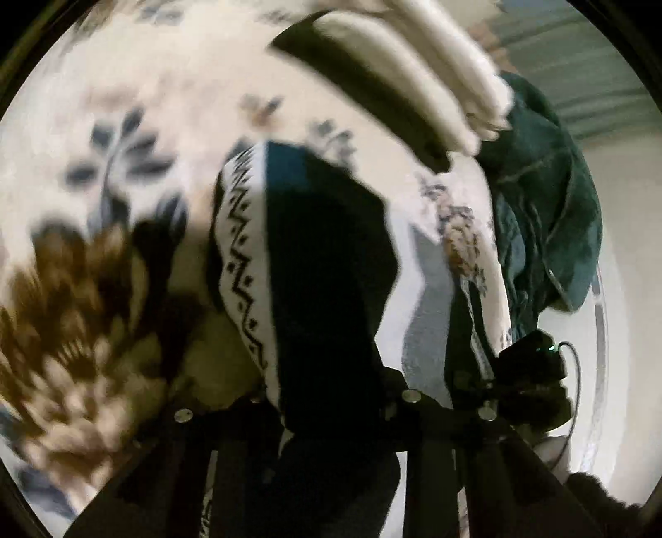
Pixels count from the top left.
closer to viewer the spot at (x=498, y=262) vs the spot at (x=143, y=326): the spot at (x=143, y=326)
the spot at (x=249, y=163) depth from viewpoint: 0.112 m
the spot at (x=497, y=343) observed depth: 0.367 m
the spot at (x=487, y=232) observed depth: 0.409 m
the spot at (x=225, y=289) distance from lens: 0.106 m
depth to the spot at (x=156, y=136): 0.093 m
